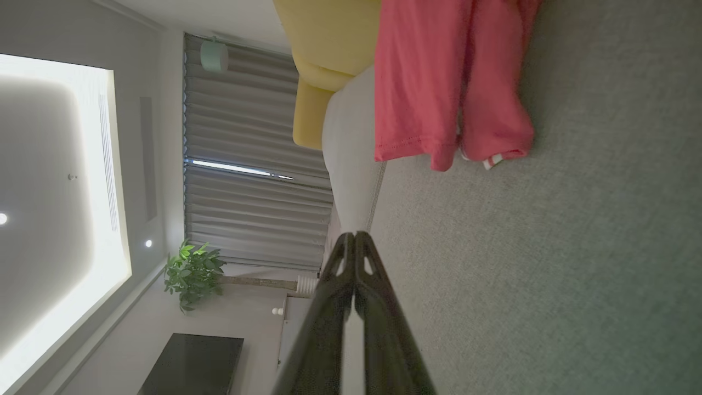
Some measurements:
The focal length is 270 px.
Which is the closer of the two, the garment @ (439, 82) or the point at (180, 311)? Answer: The garment @ (439, 82).
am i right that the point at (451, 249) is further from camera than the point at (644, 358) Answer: Yes.
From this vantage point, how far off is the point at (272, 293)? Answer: 3.65 meters.
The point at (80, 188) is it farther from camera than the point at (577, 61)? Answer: Yes.
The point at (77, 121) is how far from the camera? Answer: 2.27 meters.
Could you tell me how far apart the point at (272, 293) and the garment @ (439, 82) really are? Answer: 3.82 meters.
